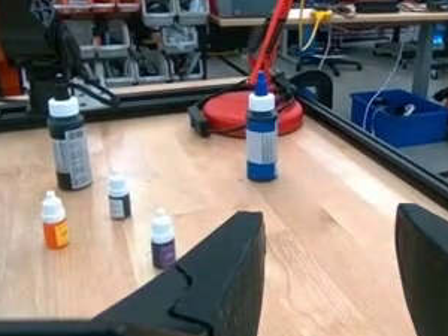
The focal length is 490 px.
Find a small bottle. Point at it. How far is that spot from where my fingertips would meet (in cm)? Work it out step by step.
Where the fingertips would meet: at (331, 221), depth ≈ 10.9 cm
Small bottle: at (51, 209), depth ≈ 40.1 cm
Forward = object depth - fingertip depth = 40.1 - 10.9 = 29.2 cm
Right of the fingertips ≈ -20.4 cm
Down from the fingertips ≈ 4.0 cm
Straight-line distance = sqrt(forward^2 + right^2 + down^2) = sqrt(29.2^2 + (-20.4)^2 + 4.0^2) = 35.8 cm
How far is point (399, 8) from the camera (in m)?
2.84
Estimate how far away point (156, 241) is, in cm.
37.7
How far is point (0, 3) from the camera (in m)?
0.57
